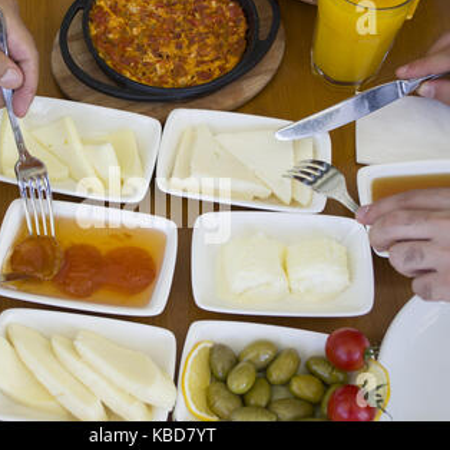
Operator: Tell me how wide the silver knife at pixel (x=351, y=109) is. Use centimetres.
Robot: 1.9 cm
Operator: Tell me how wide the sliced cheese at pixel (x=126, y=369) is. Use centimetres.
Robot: 3.0 cm
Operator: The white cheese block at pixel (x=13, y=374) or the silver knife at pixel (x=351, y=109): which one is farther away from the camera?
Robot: The silver knife
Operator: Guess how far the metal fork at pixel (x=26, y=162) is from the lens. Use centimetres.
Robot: 73.2 cm
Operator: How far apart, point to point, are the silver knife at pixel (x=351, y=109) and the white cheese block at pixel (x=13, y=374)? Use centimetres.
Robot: 37.3 cm
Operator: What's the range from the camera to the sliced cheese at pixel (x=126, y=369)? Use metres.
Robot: 0.666 m
